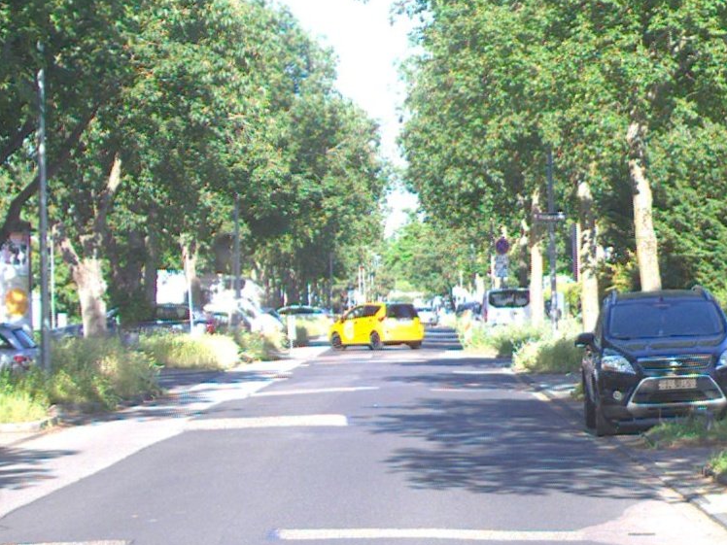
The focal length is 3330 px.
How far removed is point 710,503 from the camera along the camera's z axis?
2540cm

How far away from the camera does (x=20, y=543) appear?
72.0ft

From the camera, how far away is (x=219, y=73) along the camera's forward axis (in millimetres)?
59479

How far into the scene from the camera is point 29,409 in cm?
4451

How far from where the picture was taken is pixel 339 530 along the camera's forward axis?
2237cm

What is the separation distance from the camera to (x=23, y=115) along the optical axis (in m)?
54.2

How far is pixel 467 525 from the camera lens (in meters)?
23.2

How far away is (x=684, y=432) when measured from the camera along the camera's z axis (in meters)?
35.2

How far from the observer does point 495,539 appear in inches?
850
